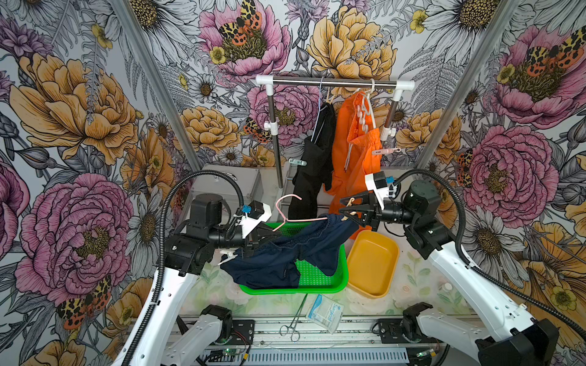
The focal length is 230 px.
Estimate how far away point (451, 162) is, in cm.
102.1
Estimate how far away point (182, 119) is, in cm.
104.3
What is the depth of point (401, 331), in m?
0.748
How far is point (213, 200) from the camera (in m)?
0.506
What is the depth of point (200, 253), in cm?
45.3
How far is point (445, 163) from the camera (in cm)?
106.6
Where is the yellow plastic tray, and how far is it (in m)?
(373, 256), 0.930 m
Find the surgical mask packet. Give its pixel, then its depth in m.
(326, 313), 0.789 m
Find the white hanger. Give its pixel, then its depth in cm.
(371, 109), 70.4 cm
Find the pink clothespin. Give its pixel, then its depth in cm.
(375, 152), 67.5 cm
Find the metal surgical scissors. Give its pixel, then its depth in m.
(295, 336), 0.751 m
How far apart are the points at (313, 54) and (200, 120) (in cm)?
57.0
